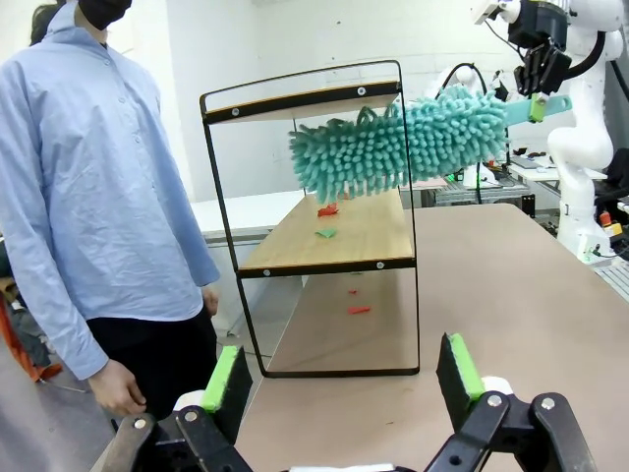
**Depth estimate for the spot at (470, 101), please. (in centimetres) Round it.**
39 cm

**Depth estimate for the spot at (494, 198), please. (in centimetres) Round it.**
188 cm

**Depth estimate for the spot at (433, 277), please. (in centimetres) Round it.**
66 cm

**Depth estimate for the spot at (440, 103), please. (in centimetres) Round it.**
40 cm

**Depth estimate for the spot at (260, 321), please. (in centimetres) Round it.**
223 cm

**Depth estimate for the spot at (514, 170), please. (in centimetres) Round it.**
206 cm

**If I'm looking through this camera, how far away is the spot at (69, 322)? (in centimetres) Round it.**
44 cm

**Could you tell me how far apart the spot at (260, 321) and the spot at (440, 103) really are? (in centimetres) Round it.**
201 cm

